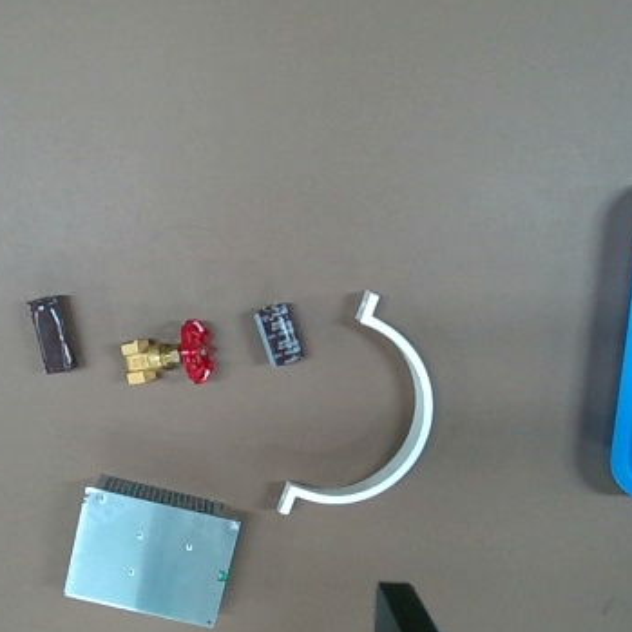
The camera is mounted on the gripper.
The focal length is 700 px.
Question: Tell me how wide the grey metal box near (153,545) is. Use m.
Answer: The grey metal box near (153,545): about 0.130 m.

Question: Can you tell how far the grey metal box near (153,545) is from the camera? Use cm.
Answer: Looks like 57.8 cm.

